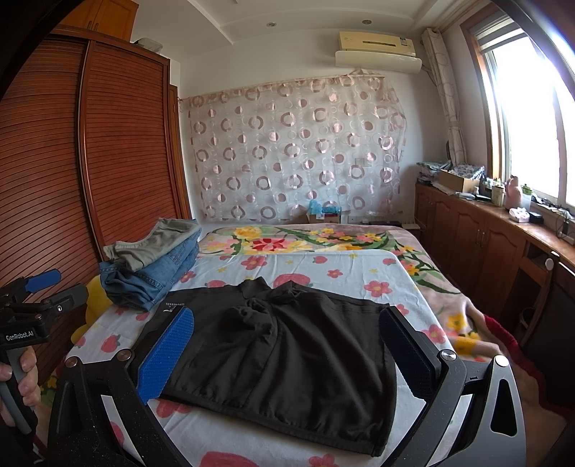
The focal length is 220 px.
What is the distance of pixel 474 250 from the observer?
1250 mm

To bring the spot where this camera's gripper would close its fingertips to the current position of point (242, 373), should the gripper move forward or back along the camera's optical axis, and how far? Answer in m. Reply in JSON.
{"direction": "forward", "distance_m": 0.071}

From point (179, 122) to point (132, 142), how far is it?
59.60 inches

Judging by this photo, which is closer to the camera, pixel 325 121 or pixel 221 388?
pixel 221 388

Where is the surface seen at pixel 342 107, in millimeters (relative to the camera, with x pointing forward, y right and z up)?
(1923, 543, 1390)

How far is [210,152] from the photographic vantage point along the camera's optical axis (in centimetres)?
223.9

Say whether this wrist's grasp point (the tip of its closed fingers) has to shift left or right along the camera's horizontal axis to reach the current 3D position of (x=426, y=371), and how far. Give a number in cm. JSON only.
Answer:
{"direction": "right", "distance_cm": 5.1}

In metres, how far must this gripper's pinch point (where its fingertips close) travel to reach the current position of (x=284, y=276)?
0.264

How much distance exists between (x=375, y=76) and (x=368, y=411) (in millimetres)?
2592

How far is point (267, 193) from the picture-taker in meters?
2.345

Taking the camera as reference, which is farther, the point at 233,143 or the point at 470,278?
the point at 233,143

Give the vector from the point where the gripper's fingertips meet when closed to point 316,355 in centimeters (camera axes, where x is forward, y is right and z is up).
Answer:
(8.8, 2.9, -7.3)

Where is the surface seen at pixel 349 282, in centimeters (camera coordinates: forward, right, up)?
(35.4, 9.9, -5.4)

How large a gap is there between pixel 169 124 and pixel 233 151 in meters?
1.023

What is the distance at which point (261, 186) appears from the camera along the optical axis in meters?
2.327

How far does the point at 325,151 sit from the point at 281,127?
50.4 centimetres

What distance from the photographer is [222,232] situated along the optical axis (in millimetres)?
1586

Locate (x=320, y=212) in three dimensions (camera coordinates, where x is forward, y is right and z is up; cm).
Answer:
(220.9, 31.8, 34.6)

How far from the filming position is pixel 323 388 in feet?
0.581

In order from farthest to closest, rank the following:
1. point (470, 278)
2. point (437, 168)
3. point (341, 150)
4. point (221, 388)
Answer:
point (341, 150) > point (437, 168) > point (470, 278) > point (221, 388)

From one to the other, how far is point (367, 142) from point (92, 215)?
227.3cm

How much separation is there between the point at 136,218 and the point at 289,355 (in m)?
1.188

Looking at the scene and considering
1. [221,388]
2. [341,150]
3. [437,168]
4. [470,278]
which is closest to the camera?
[221,388]

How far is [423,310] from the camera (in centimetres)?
26.1

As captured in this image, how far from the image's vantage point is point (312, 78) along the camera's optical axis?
6.028 feet

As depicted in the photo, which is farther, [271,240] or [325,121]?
[325,121]

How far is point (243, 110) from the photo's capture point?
2.038 metres
